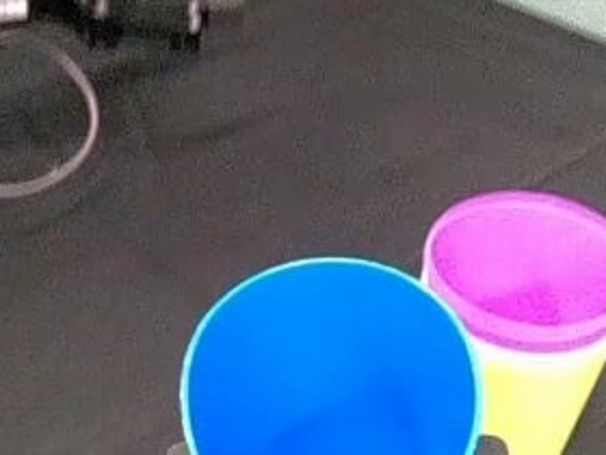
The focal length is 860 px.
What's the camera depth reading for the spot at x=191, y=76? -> 55.3 cm
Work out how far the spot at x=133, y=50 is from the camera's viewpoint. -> 58.3 cm
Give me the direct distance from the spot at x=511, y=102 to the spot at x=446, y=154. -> 7.2 cm
